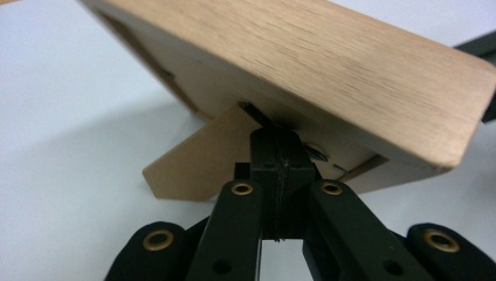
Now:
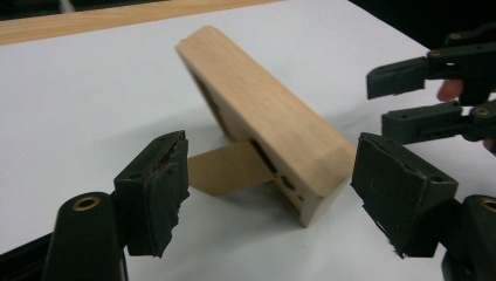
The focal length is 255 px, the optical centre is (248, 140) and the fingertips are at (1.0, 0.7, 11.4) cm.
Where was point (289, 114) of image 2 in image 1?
[314, 24]
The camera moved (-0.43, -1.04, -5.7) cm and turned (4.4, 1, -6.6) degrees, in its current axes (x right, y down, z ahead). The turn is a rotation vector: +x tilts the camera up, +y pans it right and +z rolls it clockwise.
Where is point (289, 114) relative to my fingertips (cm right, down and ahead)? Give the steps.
Match in image 1: (314, 24)
Lens distortion: small
With the camera's turn undone = (314, 24) rotated by (-4.4, -1, 6.6) degrees = (319, 55)
Shift in y = 55 - 114 = -59 px
Pixels from centre = 55 - 140 = -85 px
Depth = (focal length * move down - pixels from centre * move ahead) / shift = (255 * (-1.04) - (-85) * (-5.7)) / (-59) = (-265.2 - 484.5) / (-59) = -749.7 / (-59) = 12.7 cm
Right of the camera = (x - centre x) * depth / focal length = (289 - 248) * 12.7 / 255 = 2.0 cm
Down from the camera = (y - centre y) * depth / focal length = (114 - 140) * 12.7 / 255 = -1.3 cm
From the fingertips = (right, down, depth) - fingertips = (2.0, -1.3, 12.7) - (1.0, 0.7, 11.4) = (1.0, -2.0, 1.3) cm
Is that point where the fingertips would close? no
